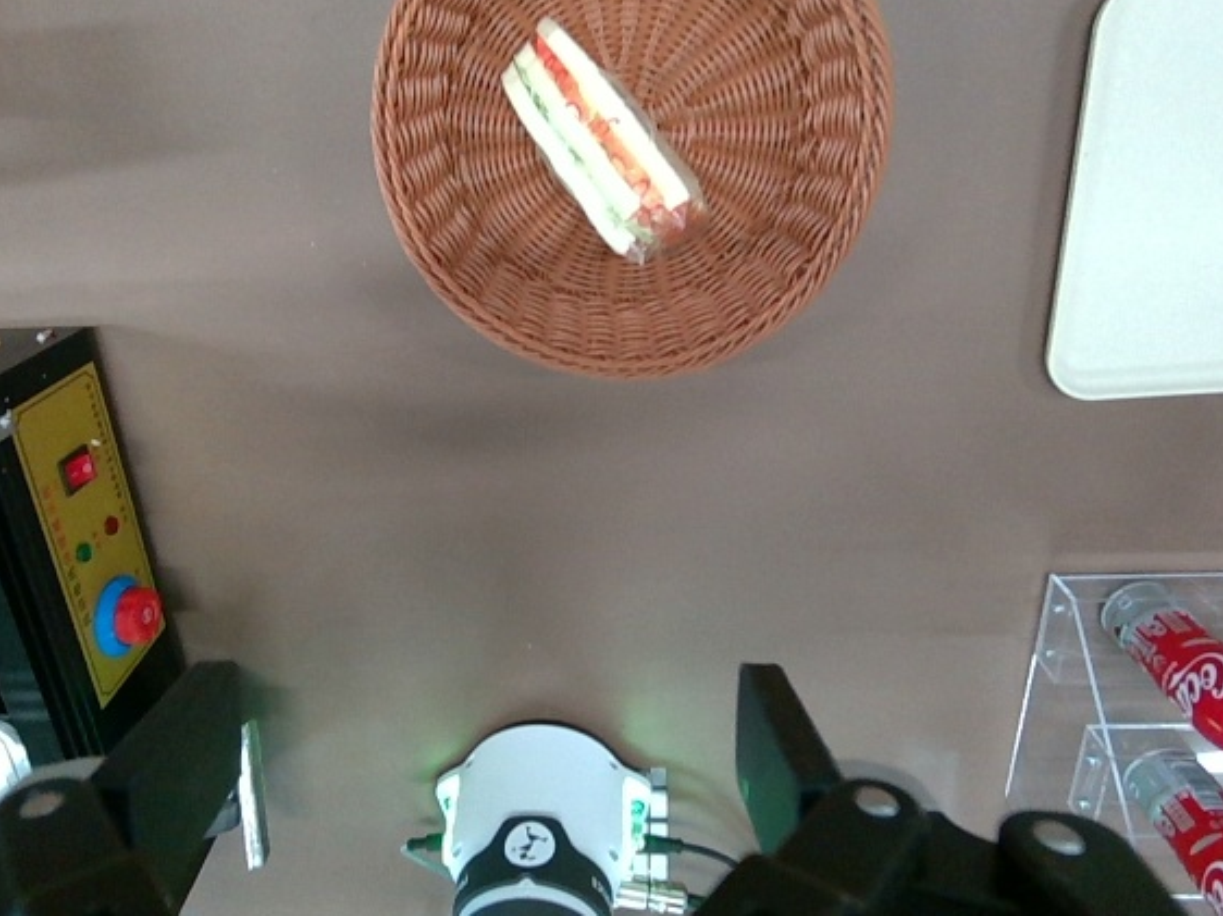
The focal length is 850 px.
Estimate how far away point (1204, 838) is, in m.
0.55
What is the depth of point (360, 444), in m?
0.63
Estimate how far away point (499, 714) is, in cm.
72.1
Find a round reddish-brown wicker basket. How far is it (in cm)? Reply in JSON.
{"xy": [773, 118], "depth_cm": 50.6}
